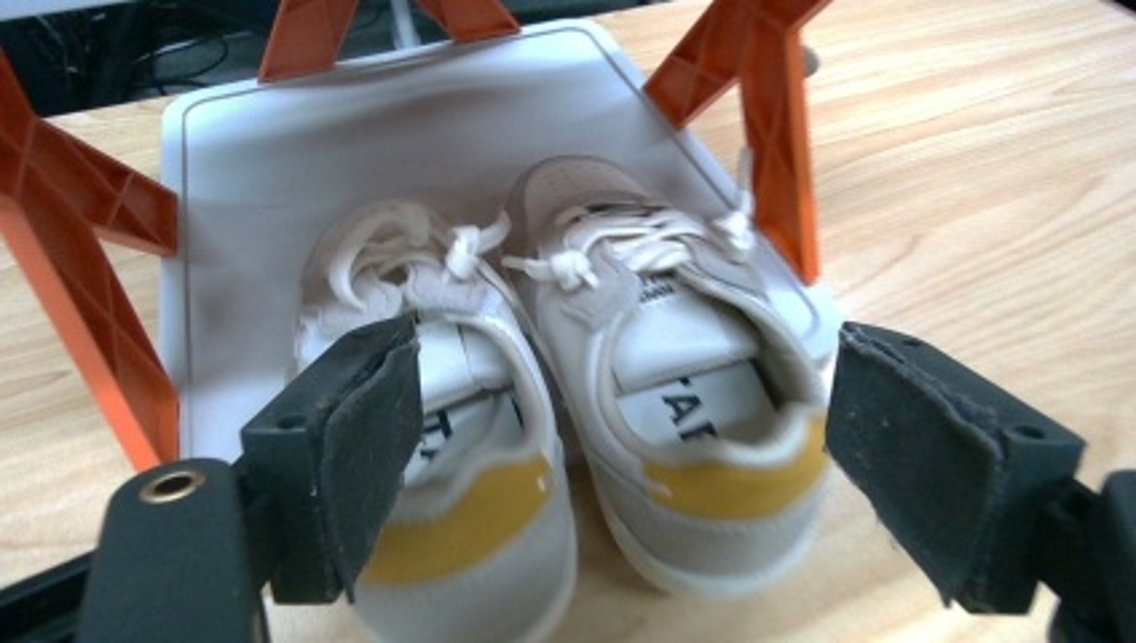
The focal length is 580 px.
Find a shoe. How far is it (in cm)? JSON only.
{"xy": [684, 373], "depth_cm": 15.1}
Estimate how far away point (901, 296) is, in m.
0.242
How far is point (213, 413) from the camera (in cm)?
19.7
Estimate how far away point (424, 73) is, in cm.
31.7
